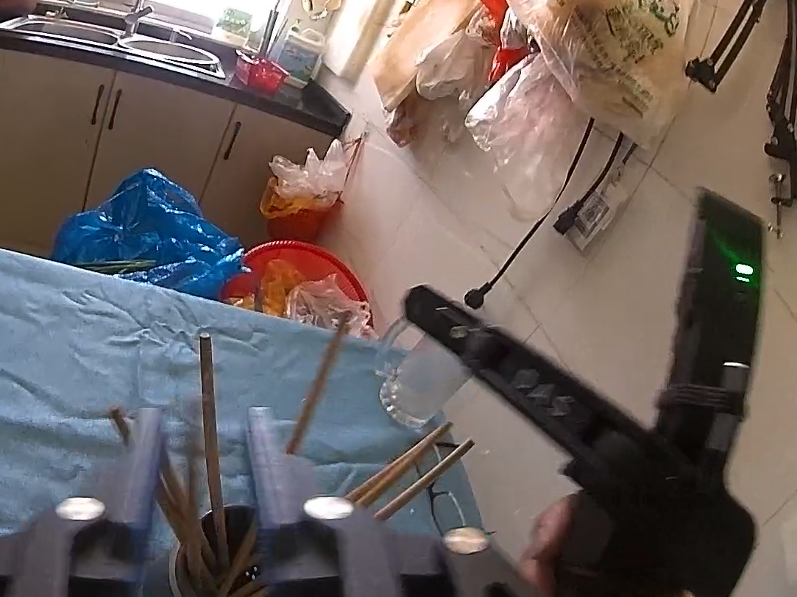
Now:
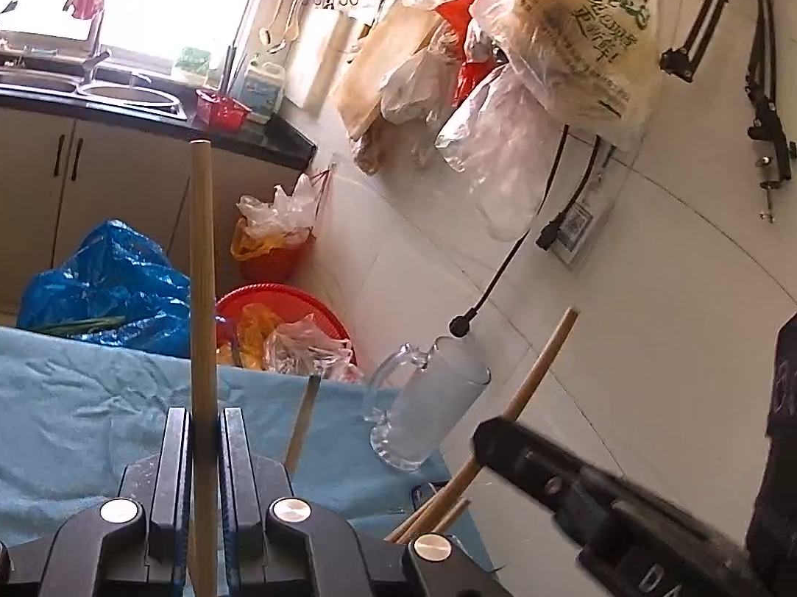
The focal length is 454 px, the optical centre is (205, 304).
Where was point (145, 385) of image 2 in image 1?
[174, 321]
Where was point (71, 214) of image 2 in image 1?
[105, 162]
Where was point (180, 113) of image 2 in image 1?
[219, 72]
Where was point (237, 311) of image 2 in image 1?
[262, 264]
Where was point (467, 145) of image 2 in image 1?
[495, 126]
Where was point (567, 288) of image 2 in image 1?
[579, 273]
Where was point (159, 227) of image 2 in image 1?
[192, 178]
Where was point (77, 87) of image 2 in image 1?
[118, 40]
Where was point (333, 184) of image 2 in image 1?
[364, 152]
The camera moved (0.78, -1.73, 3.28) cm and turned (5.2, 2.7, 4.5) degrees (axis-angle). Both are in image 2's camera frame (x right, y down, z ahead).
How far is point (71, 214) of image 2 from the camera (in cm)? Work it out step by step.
In image 1: (105, 162)
Lens distortion: too large to triangulate
Estimated depth ≈ 132.2 cm
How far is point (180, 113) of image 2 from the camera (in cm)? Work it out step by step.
In image 1: (219, 72)
Lens distortion: too large to triangulate
Estimated depth ≈ 133.4 cm
